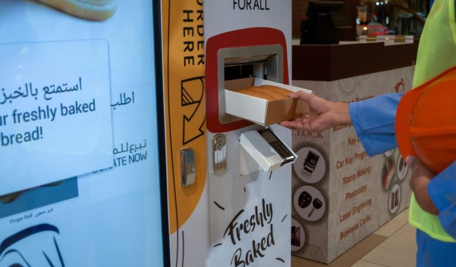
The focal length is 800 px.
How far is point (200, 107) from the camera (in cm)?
205.5
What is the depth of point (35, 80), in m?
1.719
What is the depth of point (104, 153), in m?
1.857
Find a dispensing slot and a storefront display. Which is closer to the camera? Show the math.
Dispensing slot: pixel (247, 69), depth ≈ 229.8 cm
Storefront display: pixel (345, 174), depth ≈ 343.5 cm
Comparison: 229.8 < 343.5
Closer: dispensing slot
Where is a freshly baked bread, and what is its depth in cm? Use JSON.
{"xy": [266, 92], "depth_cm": 213.6}
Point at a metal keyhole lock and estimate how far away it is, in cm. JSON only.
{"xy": [219, 153], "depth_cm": 212.7}
